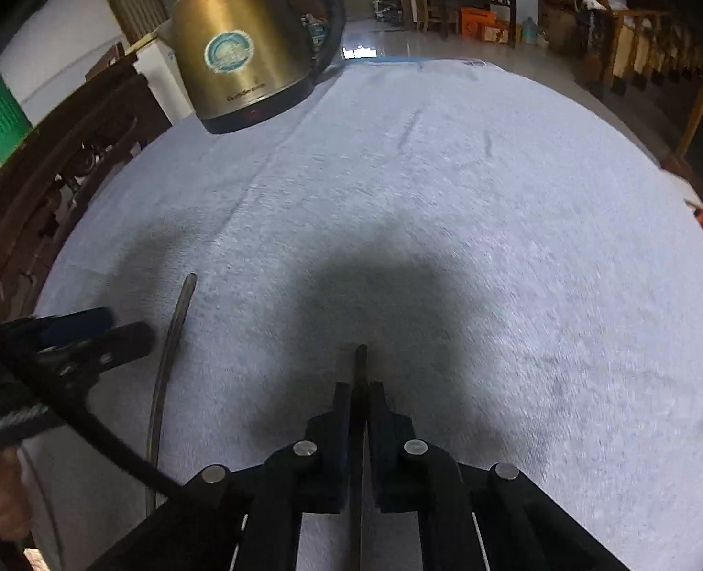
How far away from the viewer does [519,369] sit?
0.115 meters

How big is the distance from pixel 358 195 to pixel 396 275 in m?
0.067

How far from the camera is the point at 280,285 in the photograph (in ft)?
0.528

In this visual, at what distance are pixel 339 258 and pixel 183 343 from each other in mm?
106

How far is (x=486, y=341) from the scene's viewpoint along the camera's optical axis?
0.125m

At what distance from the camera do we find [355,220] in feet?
0.575

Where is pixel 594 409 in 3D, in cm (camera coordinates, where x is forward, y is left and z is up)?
(9.5, -11.8, -5.6)

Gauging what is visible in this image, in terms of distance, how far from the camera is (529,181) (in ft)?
0.565

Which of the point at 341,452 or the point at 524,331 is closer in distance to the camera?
the point at 341,452

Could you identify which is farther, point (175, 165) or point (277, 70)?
point (175, 165)

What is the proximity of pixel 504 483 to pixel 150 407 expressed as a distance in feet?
0.601

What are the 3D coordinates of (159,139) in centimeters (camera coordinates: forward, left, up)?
(36.4, 31.4, 25.0)

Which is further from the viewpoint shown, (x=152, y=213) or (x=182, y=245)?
(x=152, y=213)

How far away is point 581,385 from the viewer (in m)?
0.103

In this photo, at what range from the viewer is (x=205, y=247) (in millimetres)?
191

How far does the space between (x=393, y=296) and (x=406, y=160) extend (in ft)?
0.367

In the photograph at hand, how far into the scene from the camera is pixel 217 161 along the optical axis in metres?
0.255
